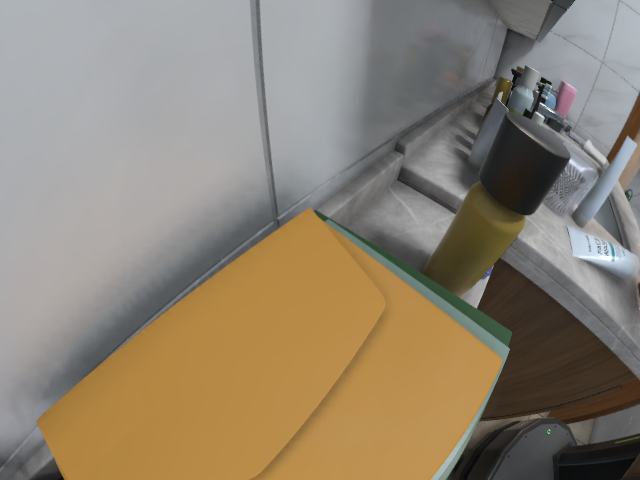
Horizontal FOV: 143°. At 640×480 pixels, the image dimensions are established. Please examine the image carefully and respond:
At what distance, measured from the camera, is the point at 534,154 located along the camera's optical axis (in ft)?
0.303

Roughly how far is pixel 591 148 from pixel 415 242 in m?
0.890

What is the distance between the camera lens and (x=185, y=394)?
3.50 inches

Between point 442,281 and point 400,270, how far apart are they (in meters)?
0.069

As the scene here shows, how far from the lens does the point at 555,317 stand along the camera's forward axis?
0.245 m

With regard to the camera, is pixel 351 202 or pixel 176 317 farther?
pixel 351 202

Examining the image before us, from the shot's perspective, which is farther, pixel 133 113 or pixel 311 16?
pixel 311 16

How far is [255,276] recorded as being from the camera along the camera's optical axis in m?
0.129

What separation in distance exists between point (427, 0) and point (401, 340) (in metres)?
0.295

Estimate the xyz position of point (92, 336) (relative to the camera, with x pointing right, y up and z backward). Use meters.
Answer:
(-0.131, -0.056, -0.100)

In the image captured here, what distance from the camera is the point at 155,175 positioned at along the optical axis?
9.6 cm

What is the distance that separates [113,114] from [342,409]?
150 millimetres

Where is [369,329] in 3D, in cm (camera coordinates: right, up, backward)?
(2.3, -4.2, -11.3)

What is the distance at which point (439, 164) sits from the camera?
312 millimetres

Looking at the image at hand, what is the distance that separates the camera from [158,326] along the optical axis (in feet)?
0.353

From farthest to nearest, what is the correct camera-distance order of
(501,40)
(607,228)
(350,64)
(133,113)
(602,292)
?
(501,40), (607,228), (602,292), (350,64), (133,113)

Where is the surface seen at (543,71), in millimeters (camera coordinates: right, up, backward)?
(858, 647, -561)

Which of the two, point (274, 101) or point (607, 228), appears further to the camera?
point (607, 228)

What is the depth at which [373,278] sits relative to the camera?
136 millimetres

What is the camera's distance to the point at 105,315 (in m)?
0.104

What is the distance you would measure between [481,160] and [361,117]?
8.34 inches

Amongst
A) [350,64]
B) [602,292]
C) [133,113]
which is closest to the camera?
[133,113]

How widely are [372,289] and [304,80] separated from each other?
0.406ft
